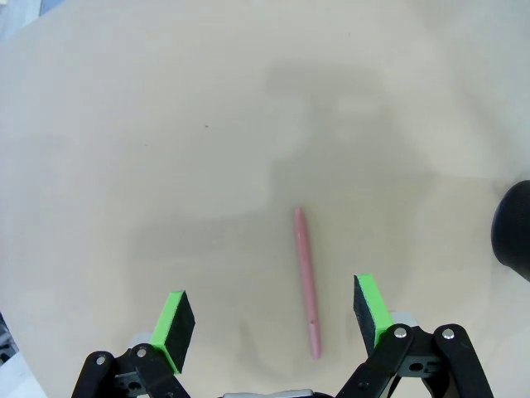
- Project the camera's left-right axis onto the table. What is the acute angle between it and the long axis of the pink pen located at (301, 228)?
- 81°
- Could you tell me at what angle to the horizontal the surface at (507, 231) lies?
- 89°
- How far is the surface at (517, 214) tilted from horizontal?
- 89°
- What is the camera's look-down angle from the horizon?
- 76°
